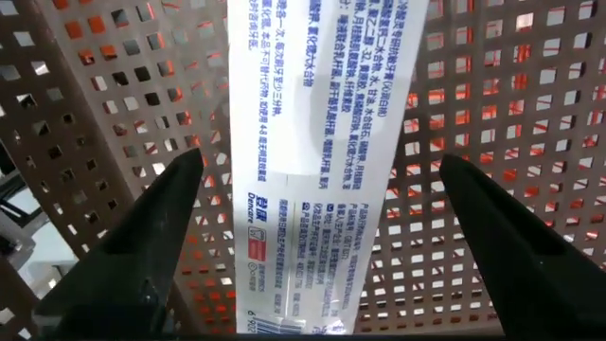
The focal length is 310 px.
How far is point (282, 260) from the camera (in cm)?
9.4
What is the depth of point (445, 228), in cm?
16.4
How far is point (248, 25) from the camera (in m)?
0.067
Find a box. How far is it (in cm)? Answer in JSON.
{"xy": [317, 161], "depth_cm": 8.0}
